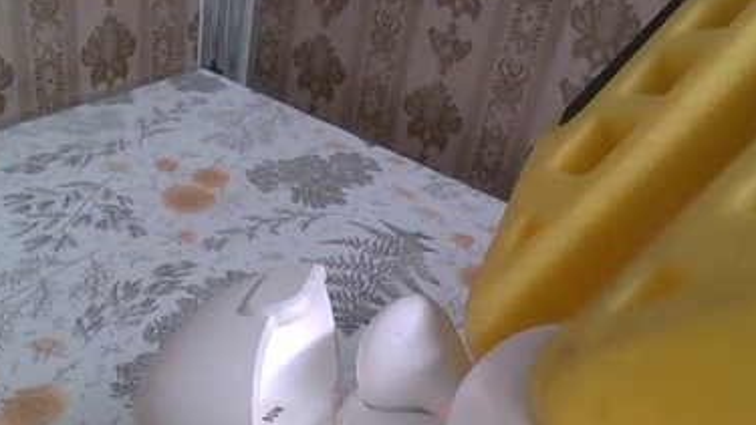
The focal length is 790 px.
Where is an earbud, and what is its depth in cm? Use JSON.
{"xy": [414, 361], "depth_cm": 8.6}
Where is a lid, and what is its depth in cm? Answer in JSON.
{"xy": [234, 405], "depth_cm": 6.4}
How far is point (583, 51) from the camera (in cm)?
69.3
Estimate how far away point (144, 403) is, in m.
0.069
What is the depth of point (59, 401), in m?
0.422
